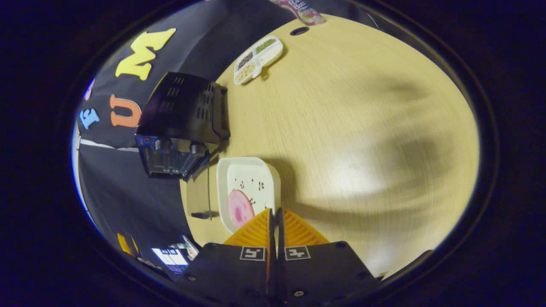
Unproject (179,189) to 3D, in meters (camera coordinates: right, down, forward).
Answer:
(-0.722, 0.290, 0.832)

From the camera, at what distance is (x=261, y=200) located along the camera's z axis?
0.181 m

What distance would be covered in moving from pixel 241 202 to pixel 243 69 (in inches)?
13.22

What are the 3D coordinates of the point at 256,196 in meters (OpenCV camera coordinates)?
(-0.025, 0.067, 0.190)

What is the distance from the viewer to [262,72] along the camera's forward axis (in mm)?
243

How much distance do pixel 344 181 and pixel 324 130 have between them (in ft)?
0.234

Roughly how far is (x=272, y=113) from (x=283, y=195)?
147mm

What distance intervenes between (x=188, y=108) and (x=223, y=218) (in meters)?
0.264

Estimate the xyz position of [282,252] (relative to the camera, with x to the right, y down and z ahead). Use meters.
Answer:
(0.006, 0.070, 0.067)

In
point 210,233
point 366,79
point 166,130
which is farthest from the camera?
point 210,233

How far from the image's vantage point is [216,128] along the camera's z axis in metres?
0.258

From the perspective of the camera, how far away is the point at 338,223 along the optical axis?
0.412 feet

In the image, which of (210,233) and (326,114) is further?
(210,233)

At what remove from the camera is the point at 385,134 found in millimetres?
104

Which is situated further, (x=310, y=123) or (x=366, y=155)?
(x=310, y=123)

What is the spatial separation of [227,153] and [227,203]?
12.6 cm

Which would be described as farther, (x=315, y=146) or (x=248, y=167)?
(x=248, y=167)

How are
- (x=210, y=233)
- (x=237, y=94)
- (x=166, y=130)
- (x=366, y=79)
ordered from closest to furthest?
(x=366, y=79), (x=166, y=130), (x=237, y=94), (x=210, y=233)

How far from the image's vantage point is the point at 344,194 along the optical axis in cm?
12.8

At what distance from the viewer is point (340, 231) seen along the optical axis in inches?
4.74

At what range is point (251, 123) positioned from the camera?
0.248m

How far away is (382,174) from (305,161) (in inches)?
3.77

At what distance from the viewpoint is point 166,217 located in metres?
0.812
